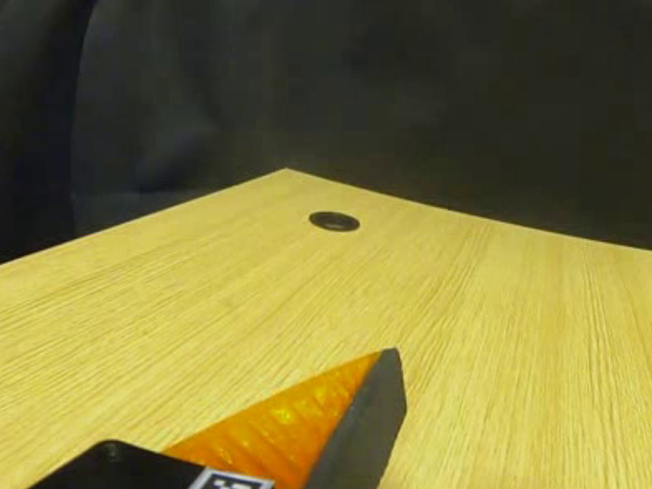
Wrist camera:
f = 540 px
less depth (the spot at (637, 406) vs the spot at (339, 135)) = The spot at (637, 406)
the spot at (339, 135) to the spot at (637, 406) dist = 50.1 cm
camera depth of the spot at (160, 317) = 38.4 cm
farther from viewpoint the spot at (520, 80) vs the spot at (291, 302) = The spot at (520, 80)
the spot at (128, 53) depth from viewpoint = 64.1 cm
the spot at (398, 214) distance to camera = 63.9 cm
